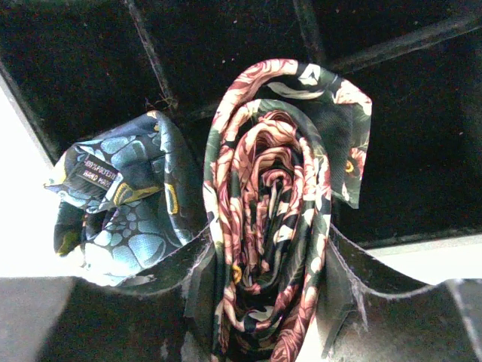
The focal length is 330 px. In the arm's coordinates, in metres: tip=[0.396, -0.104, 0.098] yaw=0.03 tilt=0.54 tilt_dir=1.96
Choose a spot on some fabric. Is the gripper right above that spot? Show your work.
Fabric: pixel (124, 182)
Going straight down, the gripper lands at: (271, 218)
Offset right in the image: about -0.075 m
Offset up in the image: about 0.011 m
Image right, in the arm's axes = (cos(yaw), sin(yaw)) = (cos(0.03), sin(0.03)) = (1.000, 0.030)
Image up, in the arm's axes = (-sin(yaw), cos(yaw)) = (-0.030, 1.000)
Move = offset right * image right + offset up * image up = -0.075 * (1.000, 0.030) + 0.011 * (-0.030, 1.000) = (-0.075, 0.009) m
Goal = tip + move = (0.396, -0.104) + (-0.075, 0.009) = (0.321, -0.095) m
Distance to move = sqrt((-0.075)^2 + 0.009^2) = 0.076 m
Lined up (within 0.02 m)? 0.076 >= 0.02, so no
